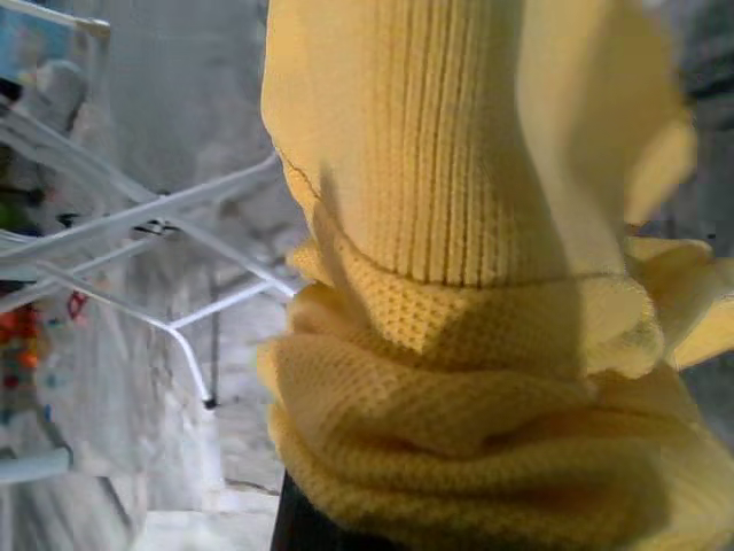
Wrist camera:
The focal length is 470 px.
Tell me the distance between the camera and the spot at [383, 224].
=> 6.2 centimeters
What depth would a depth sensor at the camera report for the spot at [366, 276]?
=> 6.4 centimeters
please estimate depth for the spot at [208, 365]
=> 112.9 centimeters
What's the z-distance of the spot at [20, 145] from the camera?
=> 60.8 centimeters
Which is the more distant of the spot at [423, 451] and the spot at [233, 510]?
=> The spot at [233, 510]
